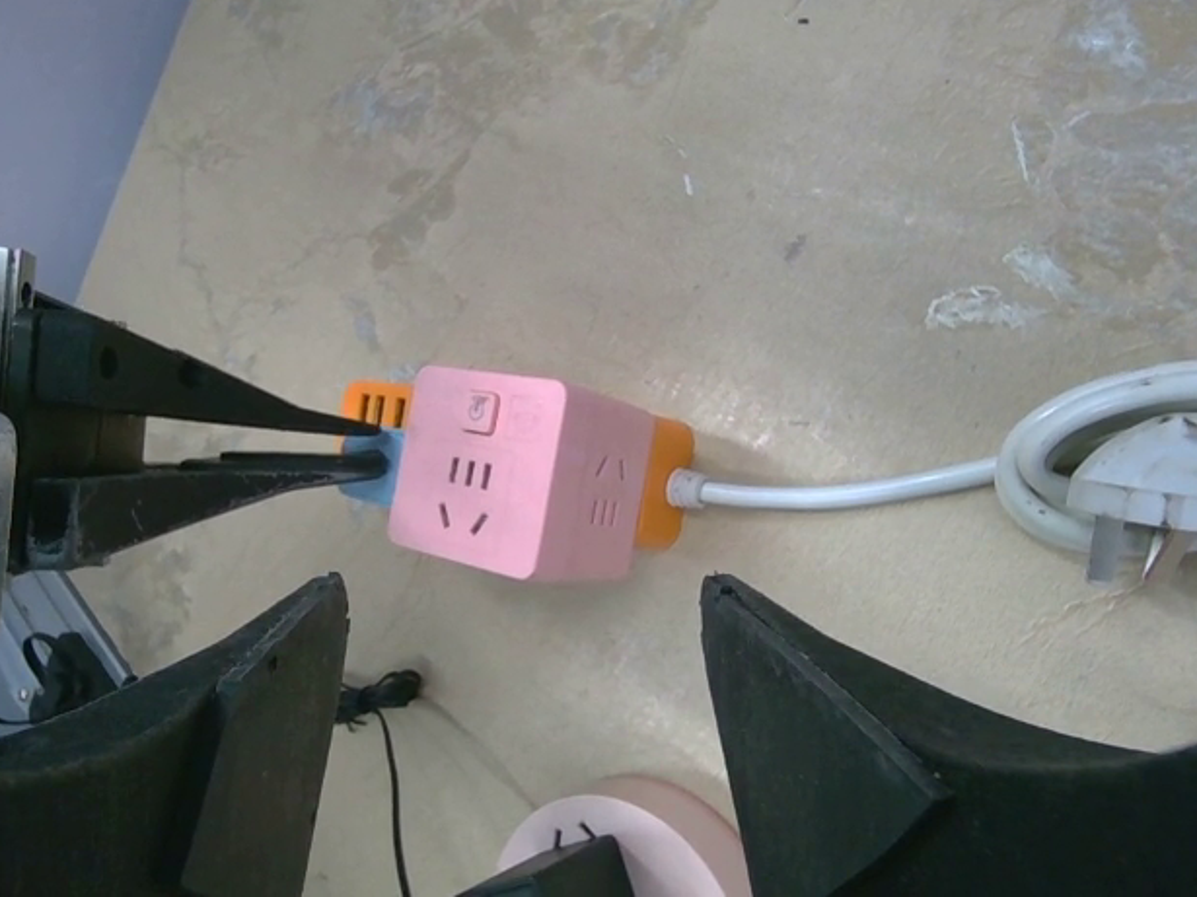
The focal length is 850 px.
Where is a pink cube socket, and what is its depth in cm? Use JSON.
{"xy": [528, 450], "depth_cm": 24.8}
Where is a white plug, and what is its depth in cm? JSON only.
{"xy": [1159, 477], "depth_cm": 20.2}
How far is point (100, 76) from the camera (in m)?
0.569
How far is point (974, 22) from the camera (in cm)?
27.7
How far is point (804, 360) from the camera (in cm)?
29.6
